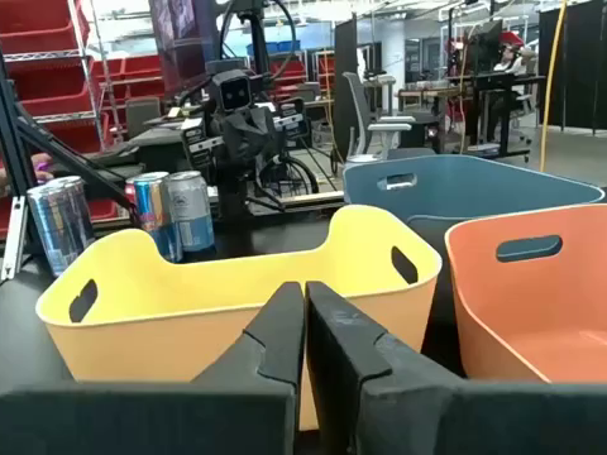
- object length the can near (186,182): 0.125 m
